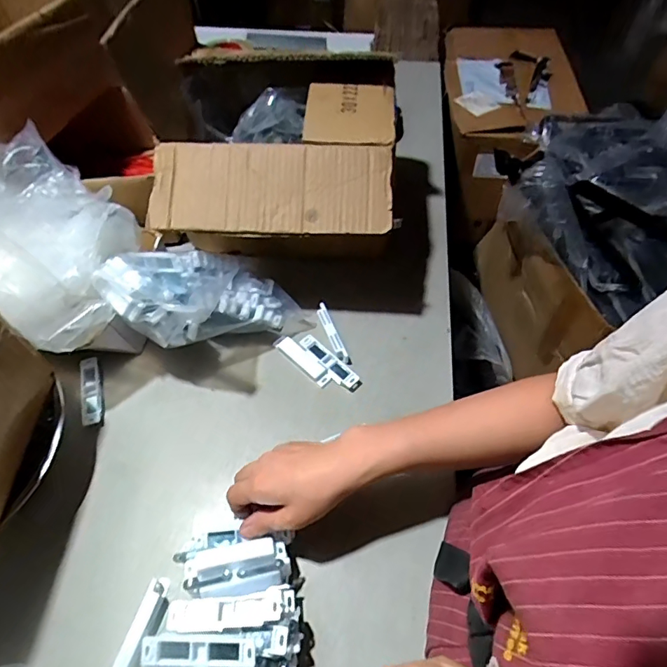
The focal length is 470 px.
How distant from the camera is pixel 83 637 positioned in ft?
1.522

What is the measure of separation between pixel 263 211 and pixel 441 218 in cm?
33.9

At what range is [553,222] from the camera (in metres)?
0.759

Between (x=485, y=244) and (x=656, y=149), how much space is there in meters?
0.400

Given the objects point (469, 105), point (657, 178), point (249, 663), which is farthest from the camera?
point (469, 105)

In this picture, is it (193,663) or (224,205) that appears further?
(224,205)

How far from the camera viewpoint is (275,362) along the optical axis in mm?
616

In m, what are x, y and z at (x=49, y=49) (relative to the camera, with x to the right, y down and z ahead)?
(-0.373, -0.373, 0.624)

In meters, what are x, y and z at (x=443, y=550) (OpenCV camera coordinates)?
(0.100, 0.196, 0.429)

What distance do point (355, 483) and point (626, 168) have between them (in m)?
0.750

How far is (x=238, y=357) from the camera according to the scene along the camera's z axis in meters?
0.633

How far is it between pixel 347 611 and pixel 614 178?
775mm

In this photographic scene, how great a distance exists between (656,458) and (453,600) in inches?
8.72

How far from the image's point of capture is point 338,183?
0.555m

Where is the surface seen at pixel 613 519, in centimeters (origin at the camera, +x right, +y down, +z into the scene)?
(12.9, 8.6, 21.9)

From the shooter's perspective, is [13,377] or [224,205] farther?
[224,205]

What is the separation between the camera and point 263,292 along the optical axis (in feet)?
2.098

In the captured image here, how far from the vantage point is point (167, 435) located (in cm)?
56.2

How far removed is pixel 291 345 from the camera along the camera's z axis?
62.6 centimetres

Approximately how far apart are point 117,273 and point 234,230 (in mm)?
139

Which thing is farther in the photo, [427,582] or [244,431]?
[244,431]

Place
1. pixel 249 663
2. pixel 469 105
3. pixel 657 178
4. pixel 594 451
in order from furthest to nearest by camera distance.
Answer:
pixel 469 105
pixel 657 178
pixel 249 663
pixel 594 451

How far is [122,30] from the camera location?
1.665 feet
